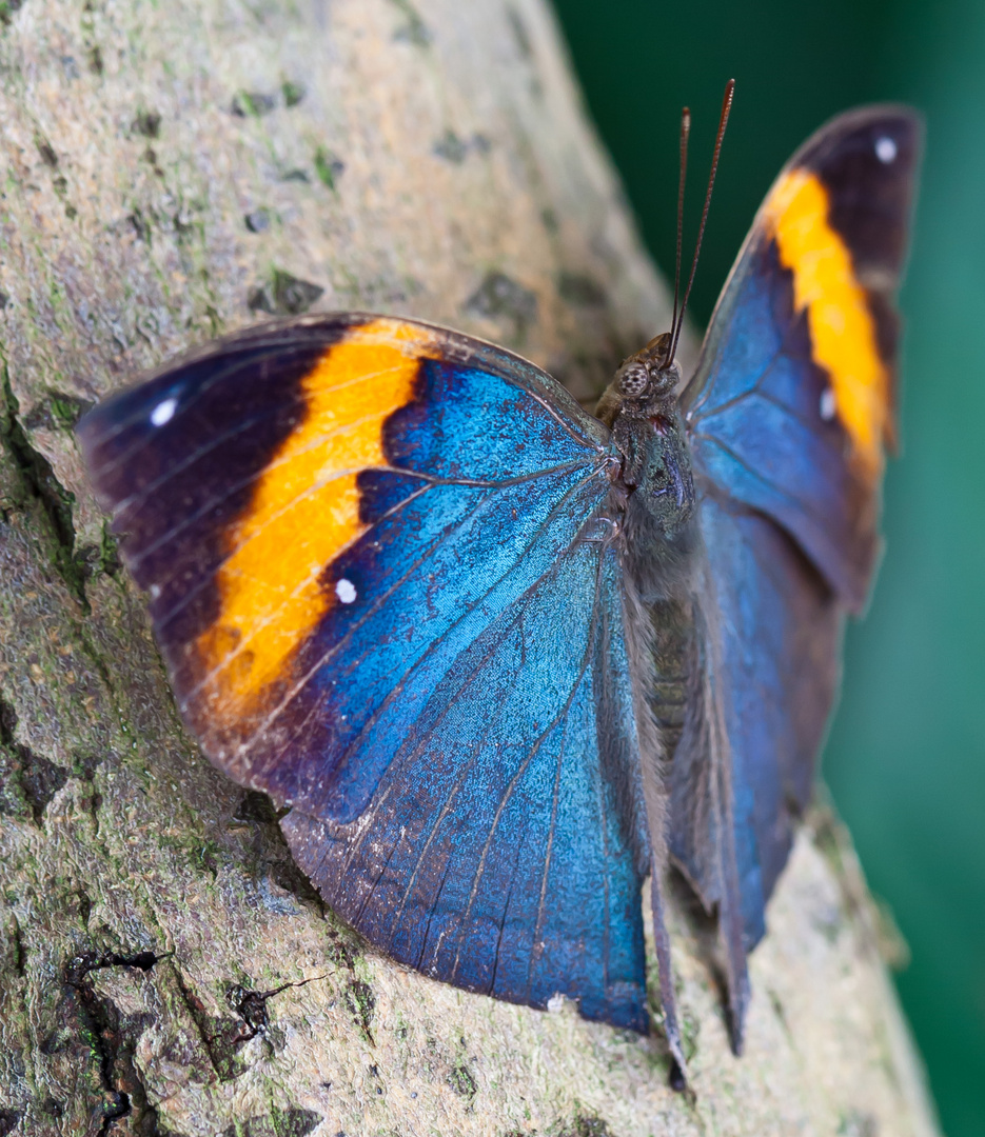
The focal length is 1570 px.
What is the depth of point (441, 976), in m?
0.104
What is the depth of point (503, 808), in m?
0.106
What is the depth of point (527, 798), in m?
0.107
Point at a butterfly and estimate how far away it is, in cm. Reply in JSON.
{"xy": [536, 597], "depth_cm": 10.8}
